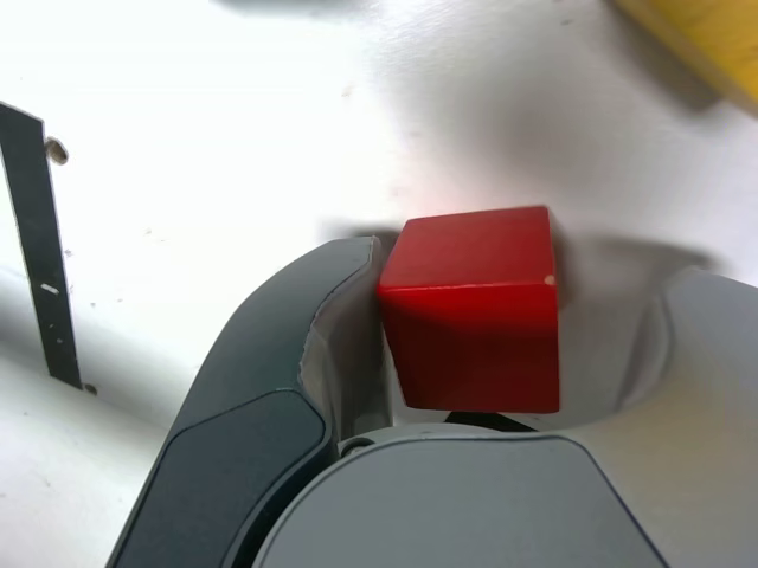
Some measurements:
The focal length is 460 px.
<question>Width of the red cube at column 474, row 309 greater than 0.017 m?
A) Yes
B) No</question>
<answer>A) Yes</answer>
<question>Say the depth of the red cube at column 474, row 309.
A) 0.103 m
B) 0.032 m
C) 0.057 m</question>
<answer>A) 0.103 m</answer>
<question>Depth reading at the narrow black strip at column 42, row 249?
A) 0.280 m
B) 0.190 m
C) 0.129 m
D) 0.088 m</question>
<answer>B) 0.190 m</answer>
